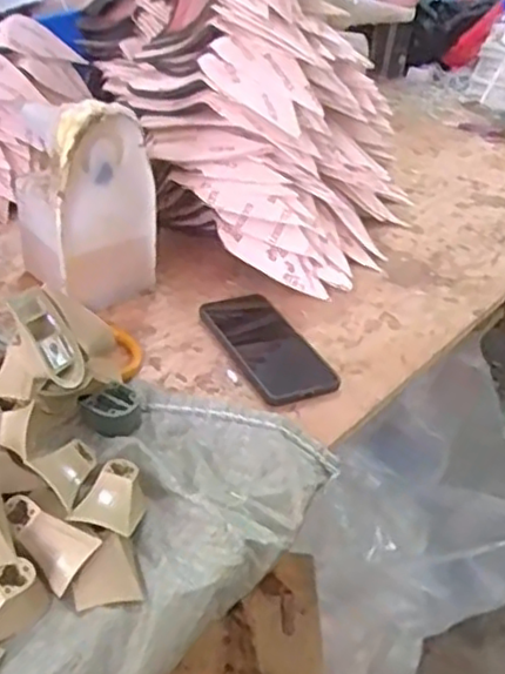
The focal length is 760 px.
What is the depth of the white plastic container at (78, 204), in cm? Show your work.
Edge pixels: (79, 101), (96, 310)
Physical size: about 22.2 cm
Size in pixels = sqrt((96 - 79)^2 + (310 - 101)^2) = 210 px
Distance = focal length * physical size / size in pixels = 760 * 22.2 / 210 = 80.3 cm
